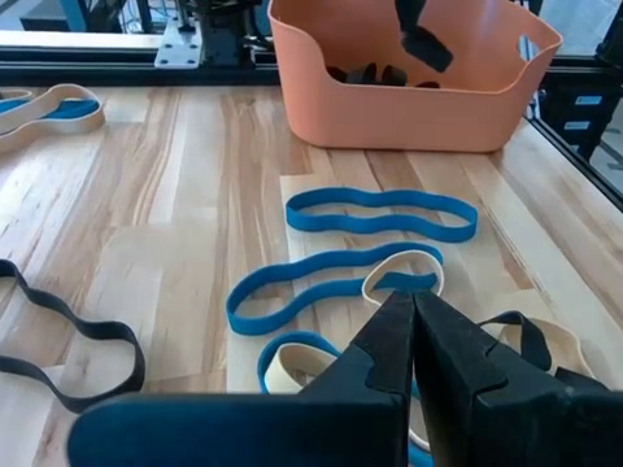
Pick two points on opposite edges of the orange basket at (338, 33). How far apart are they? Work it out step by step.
True span ≈ 24.7 cm
Edges: (280, 75), (543, 75)
Apparent span = 543 − 280 = 263 px
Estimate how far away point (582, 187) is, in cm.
42.6
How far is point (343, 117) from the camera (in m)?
0.398
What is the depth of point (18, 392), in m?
0.220
